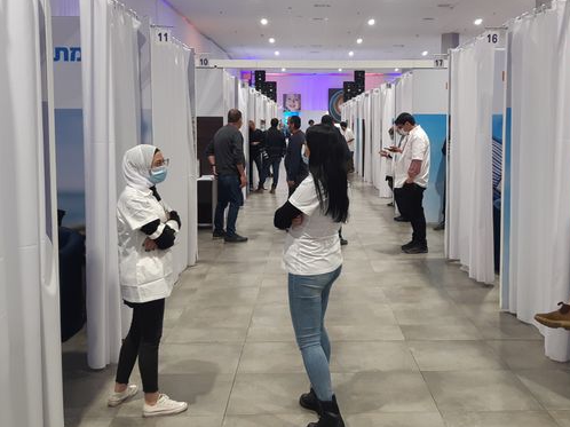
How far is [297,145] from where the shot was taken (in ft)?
26.5

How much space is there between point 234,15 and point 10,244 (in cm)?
1428

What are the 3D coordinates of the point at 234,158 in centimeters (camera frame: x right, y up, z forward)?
(-60, 66, 751)

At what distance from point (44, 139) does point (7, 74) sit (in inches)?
14.7

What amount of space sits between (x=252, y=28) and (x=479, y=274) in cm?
1390

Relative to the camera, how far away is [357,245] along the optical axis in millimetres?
7473

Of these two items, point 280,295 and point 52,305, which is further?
point 280,295

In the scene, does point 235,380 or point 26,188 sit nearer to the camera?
point 26,188

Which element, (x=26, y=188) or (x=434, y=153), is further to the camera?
(x=434, y=153)

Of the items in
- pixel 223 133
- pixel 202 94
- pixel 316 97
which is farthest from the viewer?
pixel 316 97

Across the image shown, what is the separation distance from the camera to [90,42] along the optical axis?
11.8ft

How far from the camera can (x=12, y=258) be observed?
2656 millimetres

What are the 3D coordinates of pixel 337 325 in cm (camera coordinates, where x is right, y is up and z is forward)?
(38, -80, 456)

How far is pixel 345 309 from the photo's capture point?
494cm

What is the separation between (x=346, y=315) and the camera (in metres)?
4.79

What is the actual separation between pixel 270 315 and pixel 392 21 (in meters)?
13.6

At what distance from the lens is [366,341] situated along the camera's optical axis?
13.9 feet

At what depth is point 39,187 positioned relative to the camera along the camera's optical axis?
2.72 meters

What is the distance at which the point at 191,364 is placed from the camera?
3878 mm

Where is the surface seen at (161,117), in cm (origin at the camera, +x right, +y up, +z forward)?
(-101, 80, 522)

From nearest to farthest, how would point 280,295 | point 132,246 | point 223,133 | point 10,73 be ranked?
point 10,73
point 132,246
point 280,295
point 223,133

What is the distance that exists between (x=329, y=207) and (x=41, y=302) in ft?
4.34

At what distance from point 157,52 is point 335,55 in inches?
787
